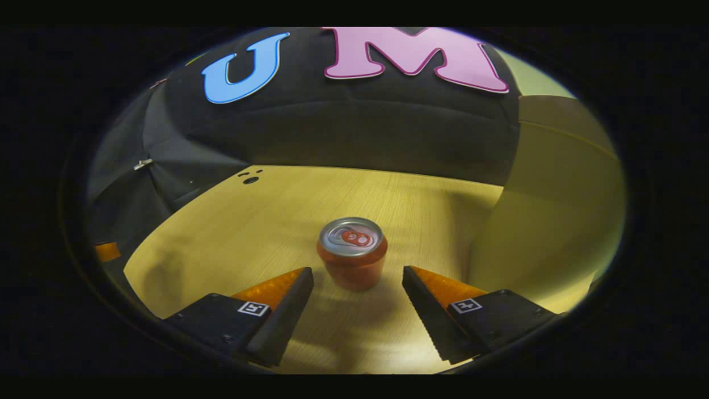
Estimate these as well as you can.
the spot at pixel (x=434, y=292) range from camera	87 mm
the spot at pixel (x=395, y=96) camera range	295 mm
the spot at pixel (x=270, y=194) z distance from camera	415 mm
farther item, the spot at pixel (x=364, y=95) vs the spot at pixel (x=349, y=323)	the spot at pixel (x=364, y=95)
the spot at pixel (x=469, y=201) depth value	359 mm
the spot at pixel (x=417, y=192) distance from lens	394 mm
